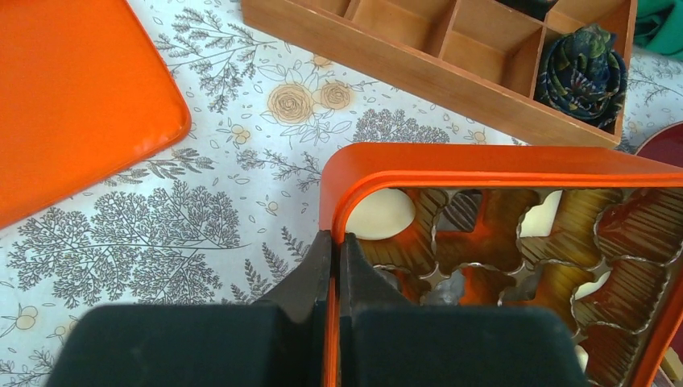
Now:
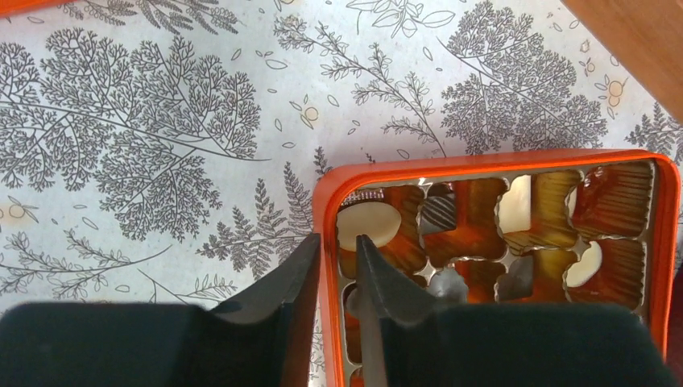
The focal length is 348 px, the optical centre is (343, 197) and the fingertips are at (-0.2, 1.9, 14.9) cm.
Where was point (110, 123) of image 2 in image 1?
[137, 246]
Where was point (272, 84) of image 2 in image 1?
[242, 193]
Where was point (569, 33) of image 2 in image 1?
[431, 113]
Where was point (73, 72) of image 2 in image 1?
[111, 218]
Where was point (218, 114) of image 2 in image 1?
[209, 221]
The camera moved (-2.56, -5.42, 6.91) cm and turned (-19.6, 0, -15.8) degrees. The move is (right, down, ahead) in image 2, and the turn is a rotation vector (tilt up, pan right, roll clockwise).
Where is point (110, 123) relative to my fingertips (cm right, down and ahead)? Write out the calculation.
Same point in image 1: (137, 246)
Lens distortion: small
Without the rotation = (137, 246) rotated by (19.6, 0, 15.8) degrees = (140, 66)
Shift in y = 66 − 123 = -57 px
Pixels from centre = 66 − 197 = -131 px
Depth = (focal length × move down − pixels from centre × move ahead) / shift = (348 × (-5.42) − (-131) × 6.91) / (-57) = (-1886.16 − (-905.21)) / (-57) = -980.95 / (-57) = 17.2 cm
Right of the camera = (x − centre x) × depth / focal length = (110 − 343) × 17.2 / 348 = -11.5 cm
Down from the camera = (y − centre y) × depth / focal length = (123 − 197) × 17.2 / 348 = -3.7 cm
From the fingertips = (right, down, depth) − fingertips = (-11.5, -3.7, 17.2) − (-0.2, 1.9, 14.9) = (-11.3, -5.6, 2.3) cm
Is that point where the fingertips would close? no
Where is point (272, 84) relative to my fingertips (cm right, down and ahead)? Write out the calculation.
Same point in image 1: (242, 193)
Lens distortion: small
Without the rotation = (242, 193) rotated by (19.6, 0, 15.8) degrees = (257, 39)
Shift in y = 39 − 84 = -45 px
Pixels from centre = 39 − 197 = -158 px
Depth = (focal length × move down − pixels from centre × move ahead) / shift = (348 × (-5.42) − (-158) × 6.91) / (-45) = (-1886.16 − (-1091.78)) / (-45) = -794.38 / (-45) = 17.7 cm
Right of the camera = (x − centre x) × depth / focal length = (272 − 343) × 17.7 / 348 = -3.6 cm
Down from the camera = (y − centre y) × depth / focal length = (84 − 197) × 17.7 / 348 = -5.7 cm
From the fingertips = (right, down, depth) − fingertips = (-3.6, -5.7, 17.7) − (-0.2, 1.9, 14.9) = (-3.4, -7.6, 2.8) cm
Is that point where the fingertips would close? no
